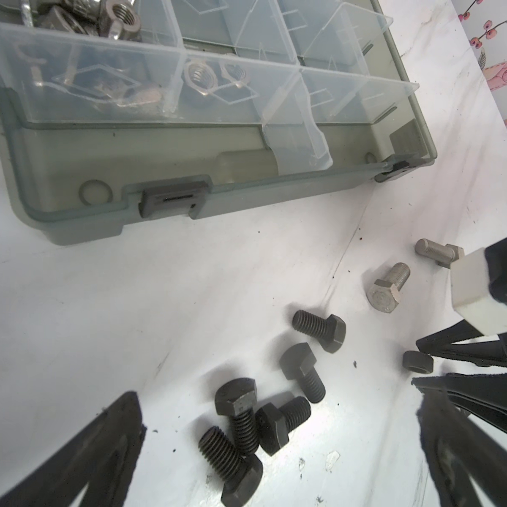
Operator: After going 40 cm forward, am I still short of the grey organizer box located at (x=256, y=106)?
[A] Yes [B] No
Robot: [B] No
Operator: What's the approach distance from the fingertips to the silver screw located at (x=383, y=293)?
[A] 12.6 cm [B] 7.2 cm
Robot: [A] 12.6 cm
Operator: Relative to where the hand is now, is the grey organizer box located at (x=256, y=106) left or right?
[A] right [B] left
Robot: [B] left
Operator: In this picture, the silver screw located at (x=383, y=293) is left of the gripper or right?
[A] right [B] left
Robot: [A] right
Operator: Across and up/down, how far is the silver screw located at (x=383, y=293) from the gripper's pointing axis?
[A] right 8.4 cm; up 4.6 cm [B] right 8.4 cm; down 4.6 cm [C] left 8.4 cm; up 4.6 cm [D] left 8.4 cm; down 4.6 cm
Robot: [B] right 8.4 cm; down 4.6 cm
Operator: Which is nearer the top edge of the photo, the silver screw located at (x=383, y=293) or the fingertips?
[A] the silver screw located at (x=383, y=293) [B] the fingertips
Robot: [A] the silver screw located at (x=383, y=293)
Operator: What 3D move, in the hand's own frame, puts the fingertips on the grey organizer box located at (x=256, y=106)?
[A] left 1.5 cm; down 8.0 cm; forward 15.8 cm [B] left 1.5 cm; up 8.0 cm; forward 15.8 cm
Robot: [B] left 1.5 cm; up 8.0 cm; forward 15.8 cm
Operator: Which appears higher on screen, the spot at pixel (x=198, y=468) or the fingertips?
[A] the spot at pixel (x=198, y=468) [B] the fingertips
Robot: [B] the fingertips
